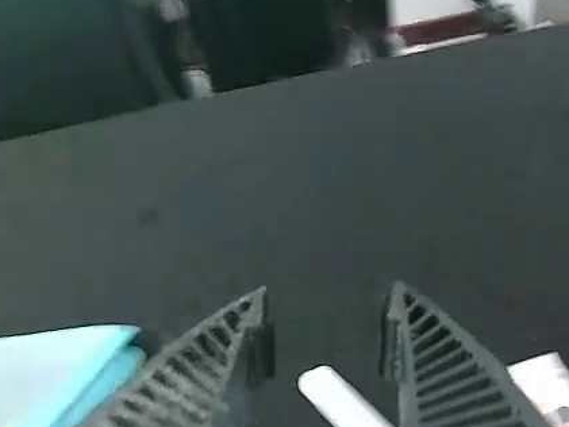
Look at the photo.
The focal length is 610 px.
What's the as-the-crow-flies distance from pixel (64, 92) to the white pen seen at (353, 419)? Approximately 58.0 centimeters
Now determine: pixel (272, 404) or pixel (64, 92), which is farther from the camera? Pixel (64, 92)
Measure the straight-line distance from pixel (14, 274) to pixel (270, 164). Approximately 16.1 centimeters
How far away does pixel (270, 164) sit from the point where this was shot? Approximately 37.1 centimeters
